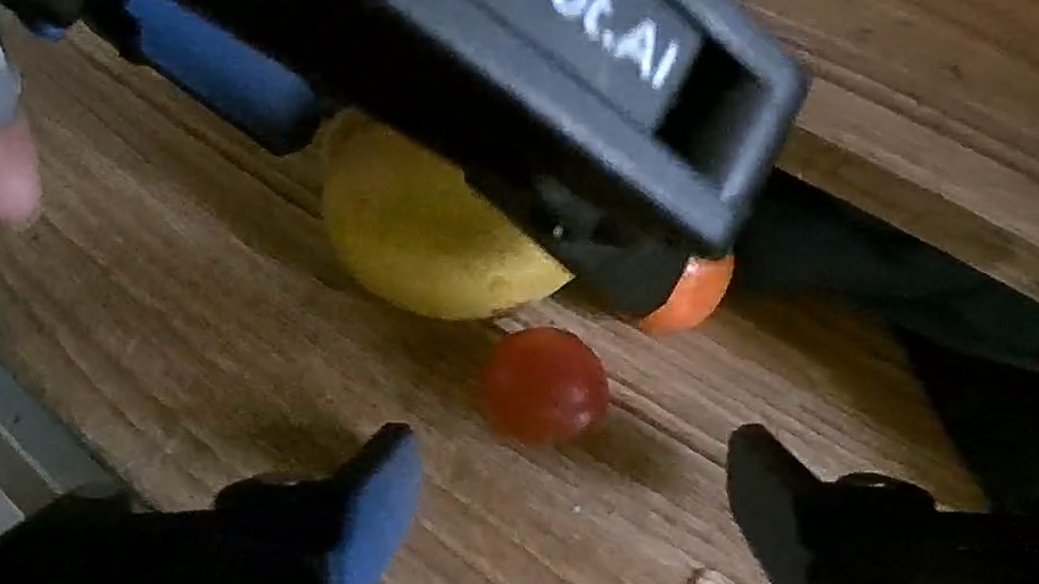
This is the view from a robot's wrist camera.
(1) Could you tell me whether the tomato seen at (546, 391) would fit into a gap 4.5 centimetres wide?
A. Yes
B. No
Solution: A
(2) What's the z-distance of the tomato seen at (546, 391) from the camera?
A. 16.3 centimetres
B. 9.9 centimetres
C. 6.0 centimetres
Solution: A
